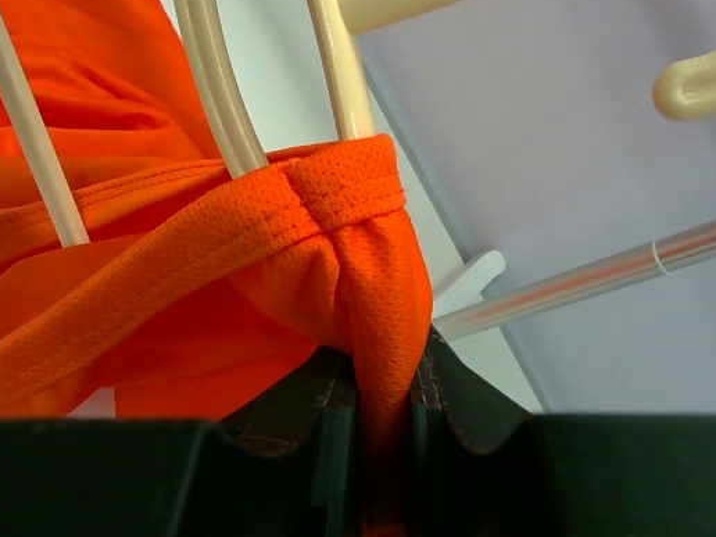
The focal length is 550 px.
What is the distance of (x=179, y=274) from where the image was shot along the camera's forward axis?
0.109 meters

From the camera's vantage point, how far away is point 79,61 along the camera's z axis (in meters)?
0.352

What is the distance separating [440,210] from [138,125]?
0.369 m

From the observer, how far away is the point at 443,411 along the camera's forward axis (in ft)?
0.266

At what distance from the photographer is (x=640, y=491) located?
30mm

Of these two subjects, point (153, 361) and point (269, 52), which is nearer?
point (153, 361)

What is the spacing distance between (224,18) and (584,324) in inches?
19.30

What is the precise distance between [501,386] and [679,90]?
55.3 cm

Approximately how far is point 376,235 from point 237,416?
0.126 ft

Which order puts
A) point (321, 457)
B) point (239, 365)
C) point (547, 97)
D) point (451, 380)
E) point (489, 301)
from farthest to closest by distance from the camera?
point (547, 97), point (489, 301), point (239, 365), point (451, 380), point (321, 457)

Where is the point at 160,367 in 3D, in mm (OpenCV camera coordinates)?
(-59, 30, 168)

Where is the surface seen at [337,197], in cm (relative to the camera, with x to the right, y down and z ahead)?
(-0.3, -1.2, 9.6)

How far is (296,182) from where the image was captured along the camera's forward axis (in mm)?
97

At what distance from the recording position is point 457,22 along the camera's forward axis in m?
0.534

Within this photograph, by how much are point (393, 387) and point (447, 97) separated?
1.740ft

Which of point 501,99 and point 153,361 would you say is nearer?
point 153,361

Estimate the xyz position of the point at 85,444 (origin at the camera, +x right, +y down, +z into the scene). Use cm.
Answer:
(-1.6, 1.1, 3.4)

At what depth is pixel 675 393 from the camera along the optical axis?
589 mm

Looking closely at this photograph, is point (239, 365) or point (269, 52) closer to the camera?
point (239, 365)

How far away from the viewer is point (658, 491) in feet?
0.098

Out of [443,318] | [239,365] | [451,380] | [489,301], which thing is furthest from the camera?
[443,318]

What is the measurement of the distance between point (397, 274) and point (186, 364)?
0.095 metres

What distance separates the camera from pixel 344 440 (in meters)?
0.081
